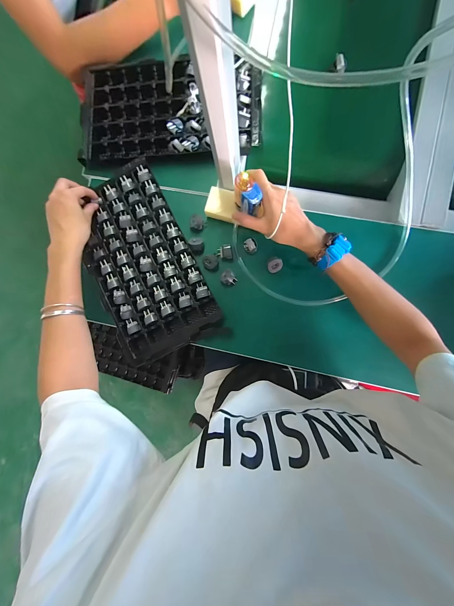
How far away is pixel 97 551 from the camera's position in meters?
0.186

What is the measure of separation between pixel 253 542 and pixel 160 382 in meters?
0.604

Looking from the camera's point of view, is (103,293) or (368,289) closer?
(368,289)

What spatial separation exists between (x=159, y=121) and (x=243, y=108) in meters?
0.167

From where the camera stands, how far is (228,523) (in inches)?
7.58

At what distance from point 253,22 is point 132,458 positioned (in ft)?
2.637

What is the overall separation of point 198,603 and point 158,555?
4.0cm

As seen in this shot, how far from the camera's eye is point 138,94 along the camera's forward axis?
475 mm

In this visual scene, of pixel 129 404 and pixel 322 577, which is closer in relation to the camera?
pixel 322 577

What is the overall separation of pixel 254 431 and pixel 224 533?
4.00 inches

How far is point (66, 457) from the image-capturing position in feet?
0.771

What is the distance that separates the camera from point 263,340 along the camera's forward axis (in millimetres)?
459

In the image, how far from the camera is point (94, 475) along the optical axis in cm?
22.7

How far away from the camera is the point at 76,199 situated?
1.320 ft

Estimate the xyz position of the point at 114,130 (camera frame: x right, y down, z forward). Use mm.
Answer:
(-228, -351, 478)

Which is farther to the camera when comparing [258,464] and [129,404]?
[129,404]

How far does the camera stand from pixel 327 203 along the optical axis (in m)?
0.477

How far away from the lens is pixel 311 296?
434 millimetres

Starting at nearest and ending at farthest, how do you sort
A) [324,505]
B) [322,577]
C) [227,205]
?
1. [322,577]
2. [324,505]
3. [227,205]

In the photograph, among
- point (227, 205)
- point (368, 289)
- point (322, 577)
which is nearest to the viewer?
point (322, 577)

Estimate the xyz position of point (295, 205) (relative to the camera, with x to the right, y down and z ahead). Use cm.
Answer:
(11.0, -15.6, 37.7)

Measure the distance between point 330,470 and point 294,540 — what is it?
6.6 centimetres

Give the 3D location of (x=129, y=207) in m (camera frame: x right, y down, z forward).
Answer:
(-0.192, -0.188, 0.462)
